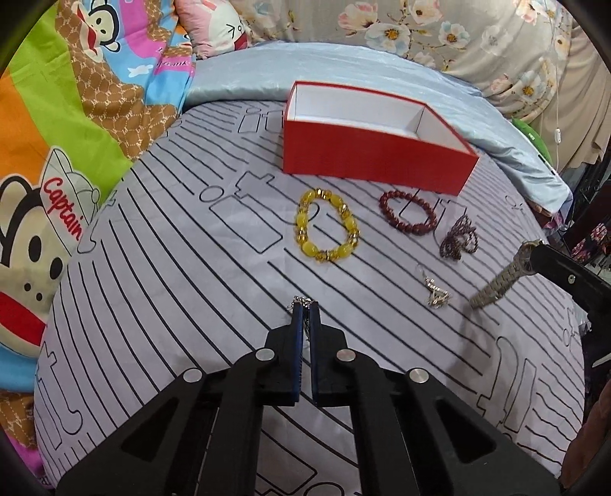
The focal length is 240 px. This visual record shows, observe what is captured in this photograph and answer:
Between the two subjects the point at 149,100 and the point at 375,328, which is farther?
the point at 149,100

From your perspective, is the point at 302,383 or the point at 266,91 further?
the point at 266,91

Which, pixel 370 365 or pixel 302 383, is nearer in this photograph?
pixel 370 365

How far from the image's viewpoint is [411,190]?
0.249 m

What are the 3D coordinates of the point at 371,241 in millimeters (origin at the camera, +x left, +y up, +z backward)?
(-58, 5, -202)

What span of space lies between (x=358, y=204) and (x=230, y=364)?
0.182 metres

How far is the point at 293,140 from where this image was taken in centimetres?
21.2

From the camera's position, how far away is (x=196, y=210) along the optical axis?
0.206 meters

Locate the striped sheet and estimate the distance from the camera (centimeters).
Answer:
[160, 267], 16.9 centimeters

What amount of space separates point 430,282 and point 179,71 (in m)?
0.622

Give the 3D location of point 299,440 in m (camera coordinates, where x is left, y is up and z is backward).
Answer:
(0.003, -0.117, -0.108)

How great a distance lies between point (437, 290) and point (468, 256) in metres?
0.066

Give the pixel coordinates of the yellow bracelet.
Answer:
(326, 226)

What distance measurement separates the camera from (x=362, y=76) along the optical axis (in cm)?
48.1

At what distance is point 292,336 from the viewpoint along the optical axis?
93mm

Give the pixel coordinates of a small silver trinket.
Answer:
(302, 301)

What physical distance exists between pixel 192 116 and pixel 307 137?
0.276 metres

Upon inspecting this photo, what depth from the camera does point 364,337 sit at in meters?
0.153

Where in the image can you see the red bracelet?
(408, 211)

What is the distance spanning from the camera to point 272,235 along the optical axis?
7.74 inches

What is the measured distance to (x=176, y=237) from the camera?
7.36 inches
